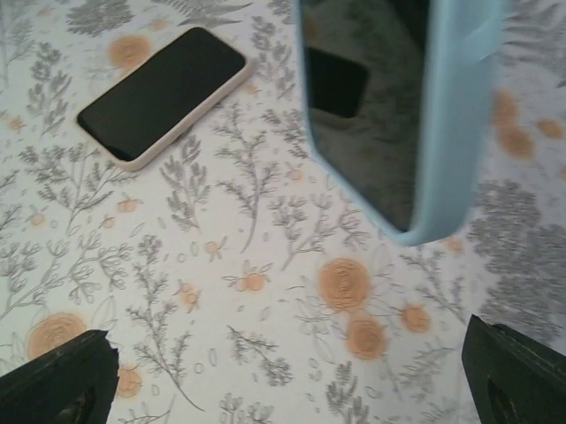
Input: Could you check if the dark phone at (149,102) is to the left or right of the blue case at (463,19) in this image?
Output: Left.
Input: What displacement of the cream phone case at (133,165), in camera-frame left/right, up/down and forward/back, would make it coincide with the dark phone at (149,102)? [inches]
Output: Right by 0.3 inches; up by 2.2 inches; forward by 0.7 inches.
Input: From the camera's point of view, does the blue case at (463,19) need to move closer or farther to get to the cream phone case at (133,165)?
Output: Farther.
